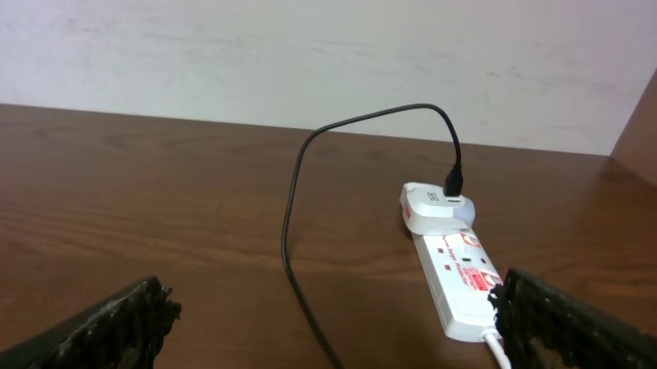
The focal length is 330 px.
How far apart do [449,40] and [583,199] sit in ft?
1.053

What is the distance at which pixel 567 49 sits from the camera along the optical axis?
54.8 cm

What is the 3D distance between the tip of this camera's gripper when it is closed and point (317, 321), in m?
0.199

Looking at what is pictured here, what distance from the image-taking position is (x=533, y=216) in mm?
443

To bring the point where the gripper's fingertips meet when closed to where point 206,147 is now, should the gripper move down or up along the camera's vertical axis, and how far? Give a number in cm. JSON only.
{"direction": "up", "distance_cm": 9.2}

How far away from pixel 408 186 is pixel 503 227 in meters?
0.145

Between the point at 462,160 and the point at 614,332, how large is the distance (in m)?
0.549

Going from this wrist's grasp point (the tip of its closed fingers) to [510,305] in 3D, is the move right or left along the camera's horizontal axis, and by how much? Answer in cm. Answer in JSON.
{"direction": "right", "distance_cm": 4.9}

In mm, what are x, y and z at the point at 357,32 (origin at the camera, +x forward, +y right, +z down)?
(536, 52, -244)

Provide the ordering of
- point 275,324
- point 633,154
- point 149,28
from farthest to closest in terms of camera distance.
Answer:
point 633,154 → point 149,28 → point 275,324

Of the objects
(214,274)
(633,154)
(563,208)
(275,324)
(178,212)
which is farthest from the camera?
(633,154)

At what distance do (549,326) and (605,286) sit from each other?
370 mm

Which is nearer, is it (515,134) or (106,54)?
(106,54)

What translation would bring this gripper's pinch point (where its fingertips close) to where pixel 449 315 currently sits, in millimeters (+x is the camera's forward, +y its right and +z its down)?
(176, 101, 73)

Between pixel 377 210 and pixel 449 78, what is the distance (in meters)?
0.306

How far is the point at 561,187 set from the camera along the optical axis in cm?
52.0

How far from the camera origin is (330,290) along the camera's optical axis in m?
0.305

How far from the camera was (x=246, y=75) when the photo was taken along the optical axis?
1.879ft

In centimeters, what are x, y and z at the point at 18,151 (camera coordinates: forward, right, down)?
(47.7, -44.3, -4.6)

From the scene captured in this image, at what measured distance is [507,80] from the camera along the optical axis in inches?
22.70

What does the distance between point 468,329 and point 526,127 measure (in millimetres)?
498

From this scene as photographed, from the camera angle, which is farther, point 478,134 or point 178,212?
point 478,134

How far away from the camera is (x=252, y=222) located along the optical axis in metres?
0.378

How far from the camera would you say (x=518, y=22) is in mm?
527

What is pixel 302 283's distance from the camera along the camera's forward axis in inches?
12.20

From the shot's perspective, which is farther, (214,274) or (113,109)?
(113,109)

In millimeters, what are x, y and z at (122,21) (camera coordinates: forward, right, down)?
(527, -324, -259)
